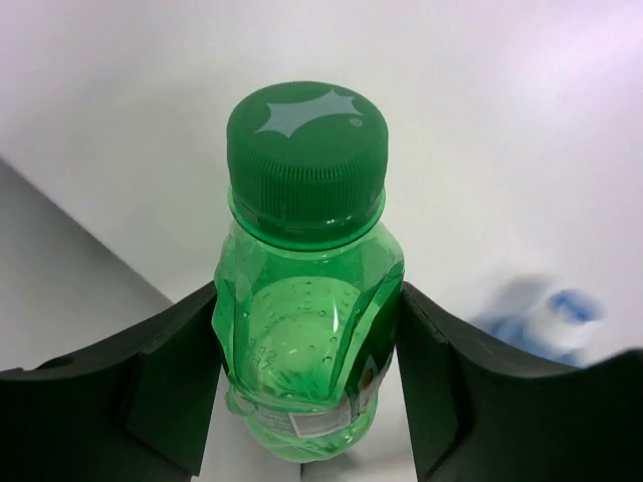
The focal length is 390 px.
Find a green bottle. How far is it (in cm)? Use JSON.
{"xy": [308, 275], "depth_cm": 10.2}
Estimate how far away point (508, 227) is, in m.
0.232
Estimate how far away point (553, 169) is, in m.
0.208
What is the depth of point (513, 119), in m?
0.191
